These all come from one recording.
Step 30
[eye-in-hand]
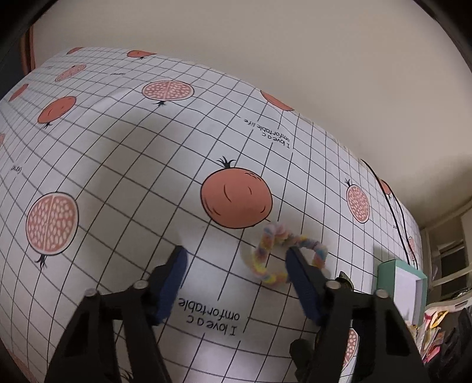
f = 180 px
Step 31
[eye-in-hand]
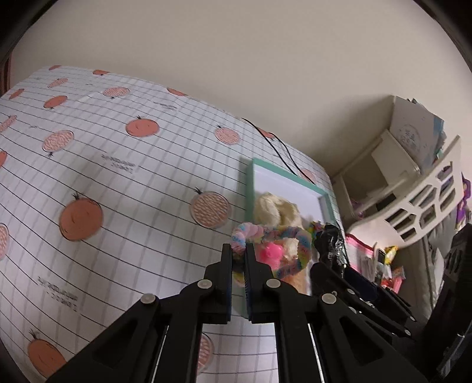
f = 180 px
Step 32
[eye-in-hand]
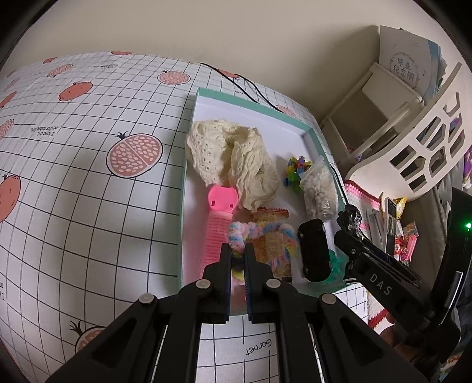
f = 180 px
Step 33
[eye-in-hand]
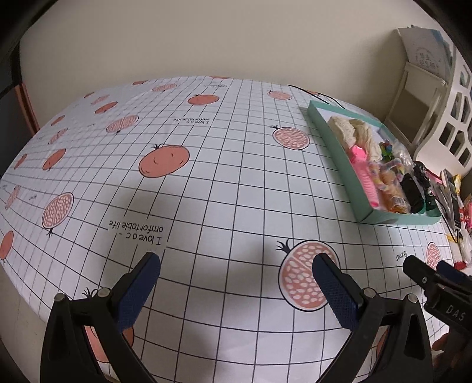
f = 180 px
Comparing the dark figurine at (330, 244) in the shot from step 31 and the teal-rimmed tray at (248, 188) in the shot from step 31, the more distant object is the teal-rimmed tray.
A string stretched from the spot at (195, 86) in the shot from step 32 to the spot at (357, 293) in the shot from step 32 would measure 47 cm.
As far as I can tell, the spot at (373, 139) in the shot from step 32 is 33 cm from the camera.
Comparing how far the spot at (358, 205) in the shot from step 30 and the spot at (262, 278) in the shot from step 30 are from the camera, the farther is the spot at (358, 205) in the shot from step 30.
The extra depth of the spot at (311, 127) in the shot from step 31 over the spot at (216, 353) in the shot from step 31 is 35 cm.
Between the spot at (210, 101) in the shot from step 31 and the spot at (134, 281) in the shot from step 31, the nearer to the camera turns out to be the spot at (134, 281) in the shot from step 31.
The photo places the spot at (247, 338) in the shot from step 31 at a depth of 19 cm.
